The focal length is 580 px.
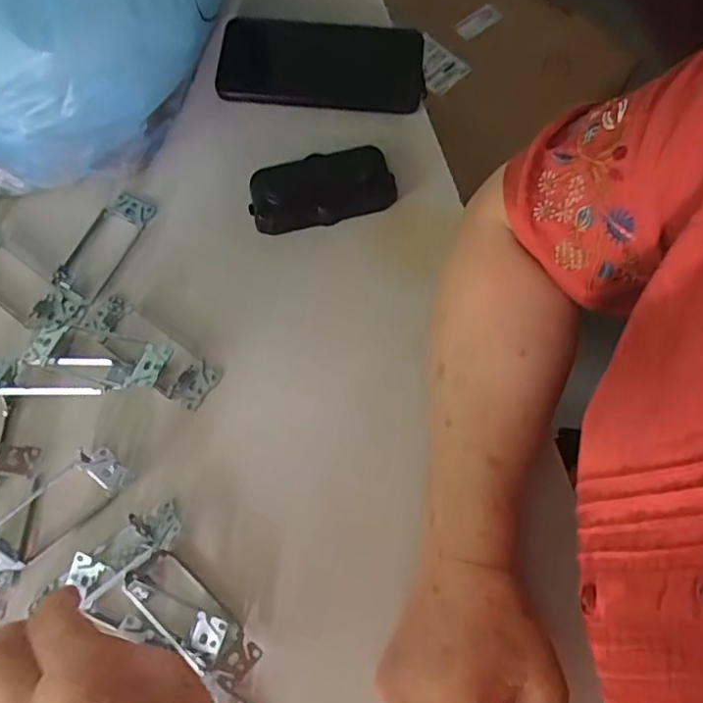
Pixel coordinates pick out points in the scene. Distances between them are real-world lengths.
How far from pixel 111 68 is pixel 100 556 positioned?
1.058 feet

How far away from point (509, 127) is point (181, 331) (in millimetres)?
813

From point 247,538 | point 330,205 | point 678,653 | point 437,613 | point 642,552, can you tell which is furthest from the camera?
point 330,205

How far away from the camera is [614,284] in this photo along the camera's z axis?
1.105 feet

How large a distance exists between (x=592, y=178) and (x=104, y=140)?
0.330 meters

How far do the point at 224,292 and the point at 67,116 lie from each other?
15.6 centimetres

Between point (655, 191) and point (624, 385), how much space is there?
0.094 metres

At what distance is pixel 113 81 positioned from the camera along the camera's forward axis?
39.9cm

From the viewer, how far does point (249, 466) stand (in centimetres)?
38.1

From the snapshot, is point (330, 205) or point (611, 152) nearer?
point (611, 152)

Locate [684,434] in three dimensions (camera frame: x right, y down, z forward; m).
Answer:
(0.139, 0.035, 0.242)

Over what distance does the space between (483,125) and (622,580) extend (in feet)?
3.042

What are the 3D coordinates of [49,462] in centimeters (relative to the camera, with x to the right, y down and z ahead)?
(-20.6, 7.5, 39.4)

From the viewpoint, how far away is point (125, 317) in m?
0.420

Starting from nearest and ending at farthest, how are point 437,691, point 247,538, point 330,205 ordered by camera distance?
point 437,691 < point 247,538 < point 330,205

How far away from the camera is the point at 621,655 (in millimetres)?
237

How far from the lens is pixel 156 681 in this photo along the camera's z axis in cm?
26.3

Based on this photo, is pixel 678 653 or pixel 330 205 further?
pixel 330 205

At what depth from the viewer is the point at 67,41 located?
0.370 m

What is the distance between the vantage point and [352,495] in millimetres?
368

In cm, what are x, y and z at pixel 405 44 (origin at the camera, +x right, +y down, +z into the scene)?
(4.5, -25.5, 48.5)

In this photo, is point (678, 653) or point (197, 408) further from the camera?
point (197, 408)

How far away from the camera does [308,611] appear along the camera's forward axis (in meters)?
0.360
